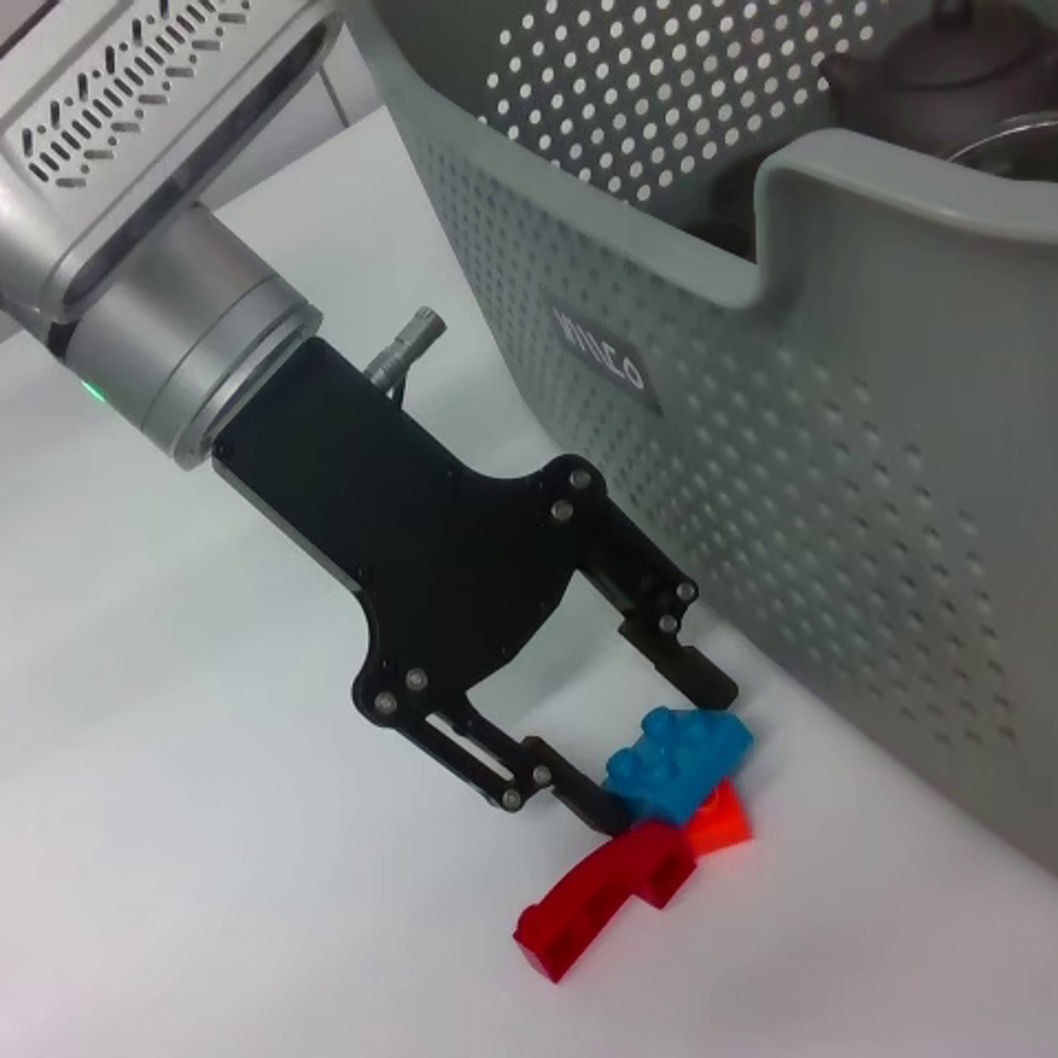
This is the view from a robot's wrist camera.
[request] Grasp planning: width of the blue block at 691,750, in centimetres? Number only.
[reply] 3.4
